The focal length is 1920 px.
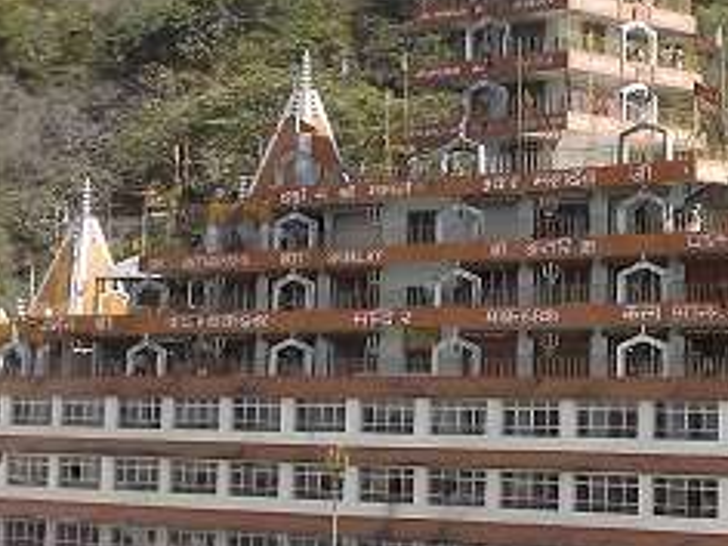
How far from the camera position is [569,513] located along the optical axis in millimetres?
46461

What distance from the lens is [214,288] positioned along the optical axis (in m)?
57.4

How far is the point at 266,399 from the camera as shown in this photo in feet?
174

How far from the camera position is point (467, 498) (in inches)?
1911

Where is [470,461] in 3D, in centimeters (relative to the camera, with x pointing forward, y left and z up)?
(4844, -269, -472)

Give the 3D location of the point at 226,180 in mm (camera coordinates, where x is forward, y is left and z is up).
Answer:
(80647, 5664, 3860)

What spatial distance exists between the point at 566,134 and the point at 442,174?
12.4 ft

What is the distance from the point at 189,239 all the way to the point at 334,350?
1822cm

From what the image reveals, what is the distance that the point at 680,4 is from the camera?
56.3 meters

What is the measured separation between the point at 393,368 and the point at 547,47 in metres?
10.3

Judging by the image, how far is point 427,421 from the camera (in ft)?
162

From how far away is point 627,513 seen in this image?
4540cm

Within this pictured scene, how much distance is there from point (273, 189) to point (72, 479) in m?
10.4

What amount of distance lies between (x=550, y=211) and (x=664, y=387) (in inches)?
305

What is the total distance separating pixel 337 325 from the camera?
52.0 meters

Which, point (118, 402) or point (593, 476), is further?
point (118, 402)

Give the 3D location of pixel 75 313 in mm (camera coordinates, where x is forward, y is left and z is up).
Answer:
(61649, 9027, -1244)

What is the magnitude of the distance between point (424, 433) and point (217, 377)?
7530 millimetres

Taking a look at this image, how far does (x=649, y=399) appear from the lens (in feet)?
148
